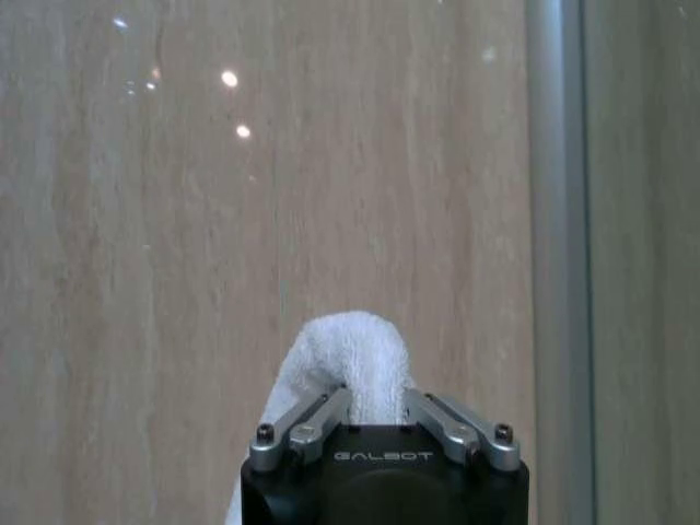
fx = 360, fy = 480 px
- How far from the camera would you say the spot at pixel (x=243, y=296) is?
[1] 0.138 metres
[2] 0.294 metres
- [2] 0.294 metres
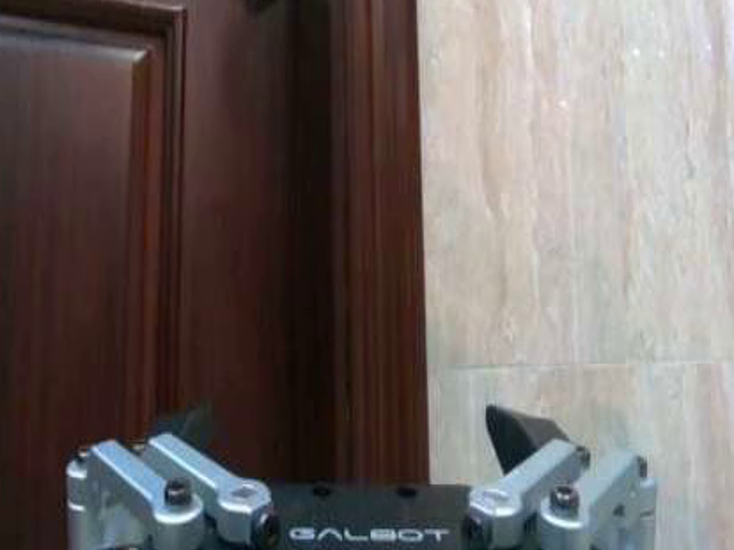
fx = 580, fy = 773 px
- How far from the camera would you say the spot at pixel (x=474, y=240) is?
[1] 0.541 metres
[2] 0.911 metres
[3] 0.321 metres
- [1] 0.541 metres
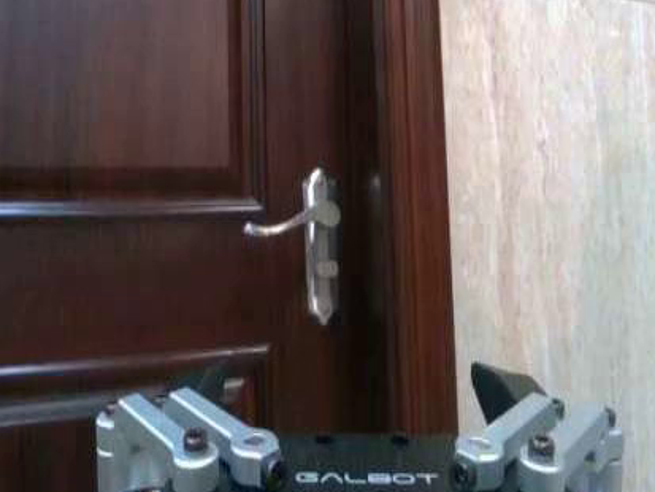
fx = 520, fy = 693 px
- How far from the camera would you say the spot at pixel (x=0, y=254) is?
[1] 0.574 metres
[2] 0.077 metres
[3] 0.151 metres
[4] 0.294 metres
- [1] 0.574 metres
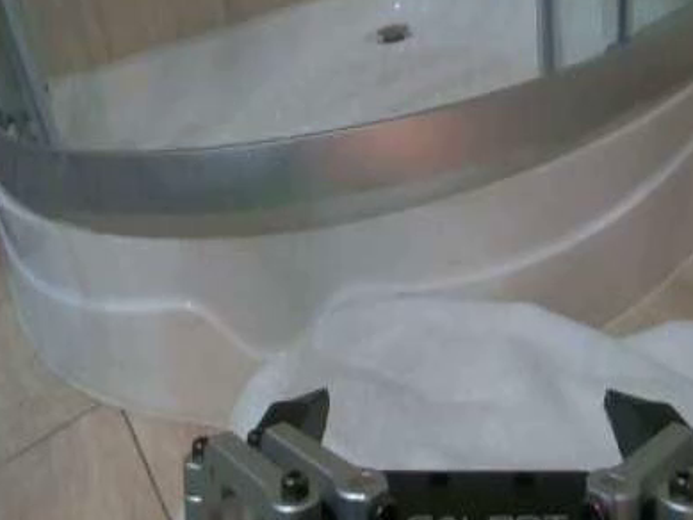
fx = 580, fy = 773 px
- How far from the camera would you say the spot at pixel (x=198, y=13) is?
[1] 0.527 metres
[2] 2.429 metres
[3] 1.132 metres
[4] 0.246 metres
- [3] 1.132 metres
